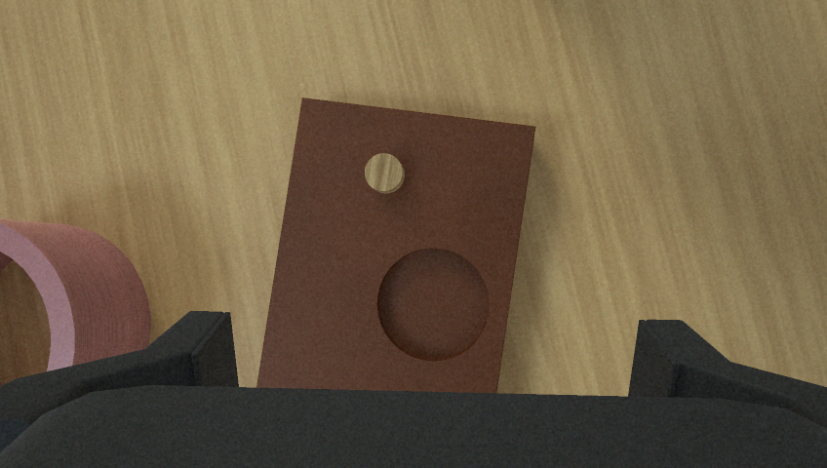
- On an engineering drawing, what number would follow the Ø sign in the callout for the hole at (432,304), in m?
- 0.05 meters
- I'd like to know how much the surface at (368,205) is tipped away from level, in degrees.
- 0 deg
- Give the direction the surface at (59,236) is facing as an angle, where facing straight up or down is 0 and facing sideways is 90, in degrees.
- 90 deg
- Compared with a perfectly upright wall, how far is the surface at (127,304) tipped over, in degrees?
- 0 deg
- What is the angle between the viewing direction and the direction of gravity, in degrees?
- 6 deg
